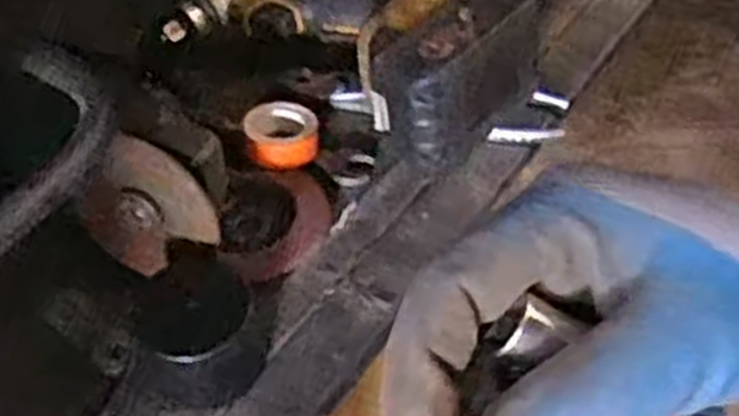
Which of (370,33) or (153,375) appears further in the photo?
(370,33)

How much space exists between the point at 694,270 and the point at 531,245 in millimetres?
44

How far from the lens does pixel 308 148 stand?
0.635 meters

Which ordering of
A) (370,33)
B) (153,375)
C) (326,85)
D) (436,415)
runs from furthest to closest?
(326,85) > (370,33) > (153,375) > (436,415)

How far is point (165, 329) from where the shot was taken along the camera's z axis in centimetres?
56.7

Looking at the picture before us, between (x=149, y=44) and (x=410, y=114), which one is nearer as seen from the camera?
(x=410, y=114)

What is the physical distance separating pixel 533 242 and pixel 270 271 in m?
0.321

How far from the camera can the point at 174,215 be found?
1.814 feet

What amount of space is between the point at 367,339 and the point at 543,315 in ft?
0.891

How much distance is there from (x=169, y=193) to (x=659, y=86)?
2.521 feet

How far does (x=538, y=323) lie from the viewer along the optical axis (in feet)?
0.944

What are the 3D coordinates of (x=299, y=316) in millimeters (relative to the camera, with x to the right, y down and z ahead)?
(-38, 60, 575)

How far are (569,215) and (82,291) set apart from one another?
0.370 m

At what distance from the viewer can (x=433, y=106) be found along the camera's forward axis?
57.9cm

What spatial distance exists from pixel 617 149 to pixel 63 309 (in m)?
0.724

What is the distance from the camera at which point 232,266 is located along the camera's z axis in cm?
58.5

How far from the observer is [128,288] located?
58.1cm

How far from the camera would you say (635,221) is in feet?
0.945

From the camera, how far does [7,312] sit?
581 mm

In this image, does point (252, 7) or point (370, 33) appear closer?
point (370, 33)

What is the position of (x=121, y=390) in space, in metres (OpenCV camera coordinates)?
(-0.131, 0.096, 0.554)

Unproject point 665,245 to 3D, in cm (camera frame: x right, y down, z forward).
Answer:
(8.0, 1.0, 28.4)

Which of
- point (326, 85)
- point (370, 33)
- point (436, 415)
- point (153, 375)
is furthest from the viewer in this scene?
point (326, 85)
